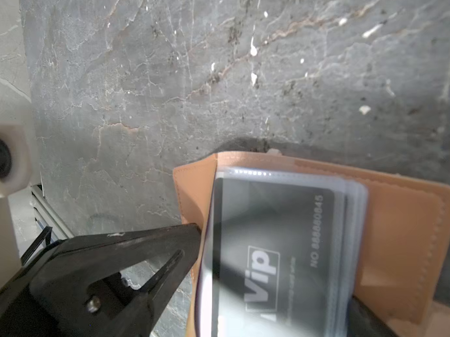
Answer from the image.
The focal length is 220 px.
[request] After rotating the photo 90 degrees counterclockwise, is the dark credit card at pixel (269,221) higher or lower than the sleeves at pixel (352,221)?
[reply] lower
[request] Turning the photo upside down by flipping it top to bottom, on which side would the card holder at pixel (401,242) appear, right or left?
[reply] right
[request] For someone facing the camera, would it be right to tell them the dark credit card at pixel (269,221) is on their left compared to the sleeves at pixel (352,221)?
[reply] no
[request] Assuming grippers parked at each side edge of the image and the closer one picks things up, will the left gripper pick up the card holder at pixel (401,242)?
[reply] no
